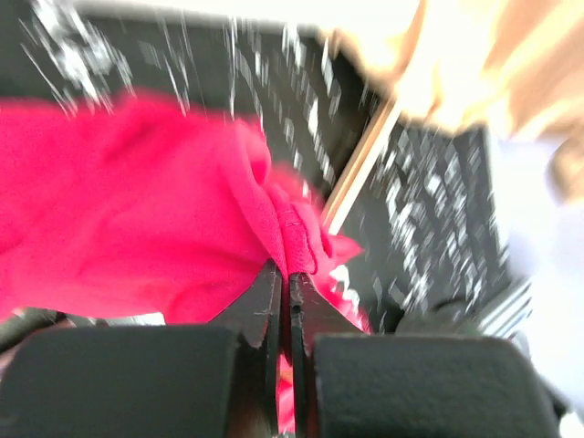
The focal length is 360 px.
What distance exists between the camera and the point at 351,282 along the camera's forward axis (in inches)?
17.70

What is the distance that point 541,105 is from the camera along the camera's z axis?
1.365 ft

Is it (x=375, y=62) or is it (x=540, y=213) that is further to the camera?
(x=540, y=213)

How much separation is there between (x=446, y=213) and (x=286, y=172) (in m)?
0.311

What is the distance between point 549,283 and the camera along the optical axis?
0.716 meters

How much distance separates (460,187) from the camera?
58.7cm

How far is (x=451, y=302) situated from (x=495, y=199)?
10.06 inches

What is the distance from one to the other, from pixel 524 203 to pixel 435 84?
1.257 ft

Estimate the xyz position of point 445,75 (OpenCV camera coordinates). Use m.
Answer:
(0.183, -0.177, 0.423)

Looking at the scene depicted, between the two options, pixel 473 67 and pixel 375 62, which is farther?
pixel 473 67

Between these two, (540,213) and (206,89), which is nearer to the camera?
(206,89)

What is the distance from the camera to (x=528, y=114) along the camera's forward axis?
0.431 m

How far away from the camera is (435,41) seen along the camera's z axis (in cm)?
39.8

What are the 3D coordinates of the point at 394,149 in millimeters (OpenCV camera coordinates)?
(140, -101, 489)

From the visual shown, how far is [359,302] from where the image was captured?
45.9cm

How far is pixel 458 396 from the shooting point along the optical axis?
31mm

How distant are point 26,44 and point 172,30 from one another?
0.367ft
